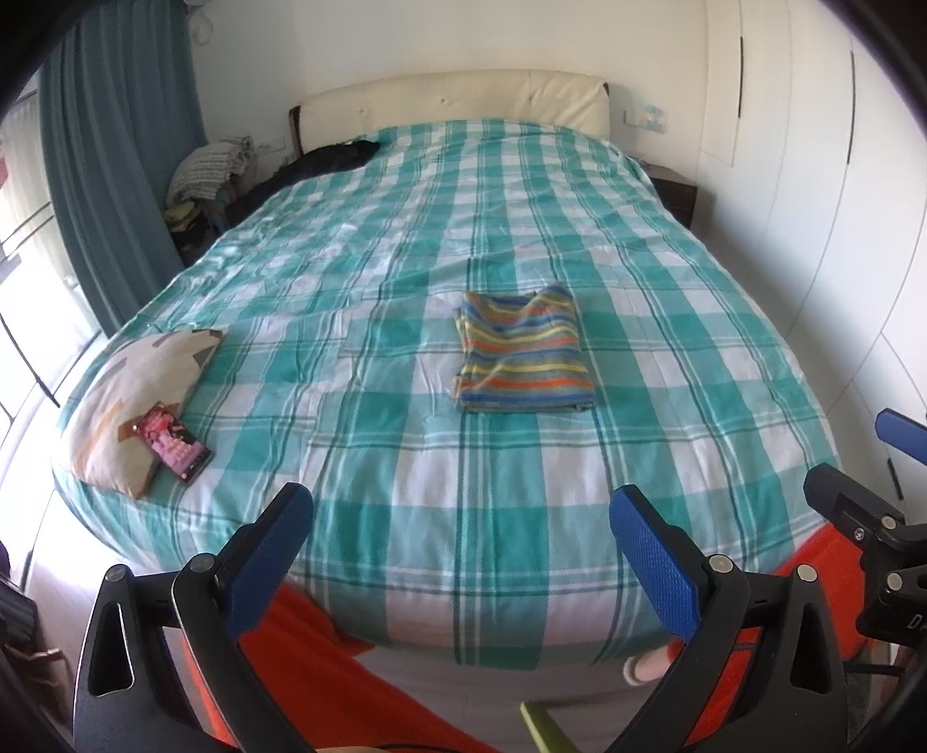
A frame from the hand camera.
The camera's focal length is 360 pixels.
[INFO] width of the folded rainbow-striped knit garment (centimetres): 17.1
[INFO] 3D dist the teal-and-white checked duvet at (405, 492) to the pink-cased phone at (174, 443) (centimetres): 38.8
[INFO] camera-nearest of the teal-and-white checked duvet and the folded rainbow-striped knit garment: teal-and-white checked duvet
